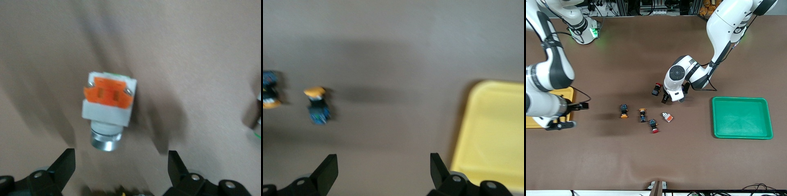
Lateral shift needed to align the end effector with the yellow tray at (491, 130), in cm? Roughly 23.8 cm right.
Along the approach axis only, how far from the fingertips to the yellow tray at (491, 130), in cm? Still 19.5 cm.
